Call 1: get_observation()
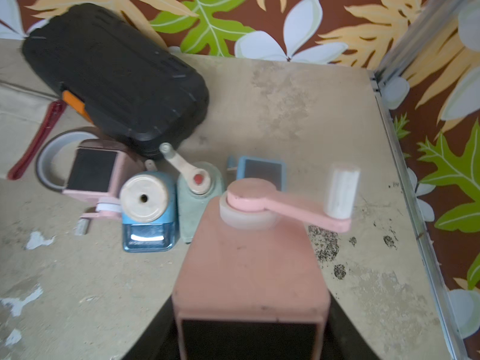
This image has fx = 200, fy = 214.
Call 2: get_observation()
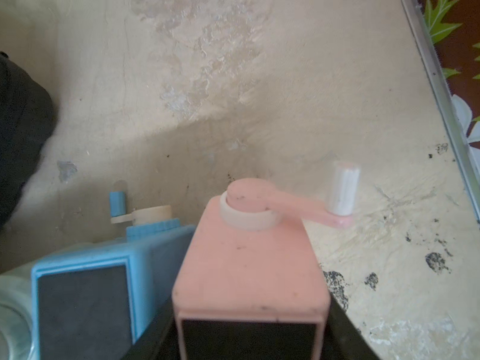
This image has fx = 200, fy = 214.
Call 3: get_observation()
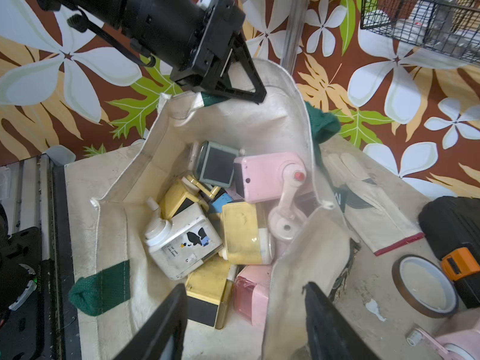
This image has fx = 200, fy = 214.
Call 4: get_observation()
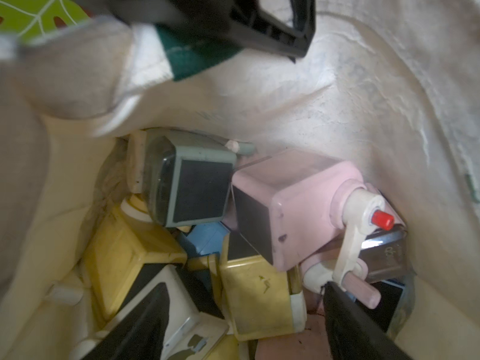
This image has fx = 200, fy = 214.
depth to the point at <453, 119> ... 3 inches
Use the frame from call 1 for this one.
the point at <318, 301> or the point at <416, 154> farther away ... the point at <416, 154>
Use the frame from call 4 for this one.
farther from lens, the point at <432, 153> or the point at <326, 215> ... the point at <326, 215>
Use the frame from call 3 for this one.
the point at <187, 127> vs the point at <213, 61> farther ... the point at <187, 127>
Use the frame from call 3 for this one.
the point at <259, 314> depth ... 10 inches
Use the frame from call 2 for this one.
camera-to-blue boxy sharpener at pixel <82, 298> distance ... 3 inches
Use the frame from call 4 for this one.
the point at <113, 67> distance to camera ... 3 inches
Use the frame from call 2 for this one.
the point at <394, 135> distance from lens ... 7 inches
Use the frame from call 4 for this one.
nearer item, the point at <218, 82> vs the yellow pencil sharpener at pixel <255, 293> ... the point at <218, 82>
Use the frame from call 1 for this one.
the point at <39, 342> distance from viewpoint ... 9 inches
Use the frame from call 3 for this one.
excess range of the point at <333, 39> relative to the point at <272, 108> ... 12 inches
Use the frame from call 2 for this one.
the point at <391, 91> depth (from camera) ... 7 inches
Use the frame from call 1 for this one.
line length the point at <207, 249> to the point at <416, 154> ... 19 inches
